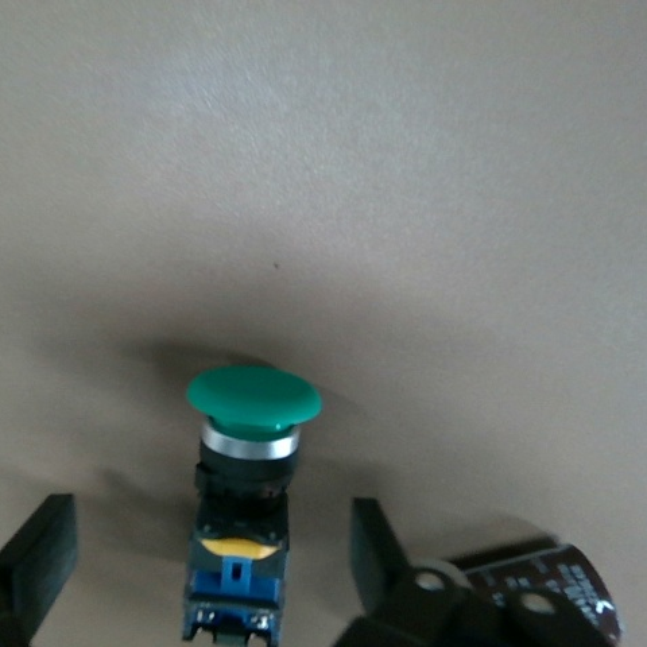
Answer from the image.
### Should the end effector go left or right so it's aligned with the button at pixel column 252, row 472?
Right

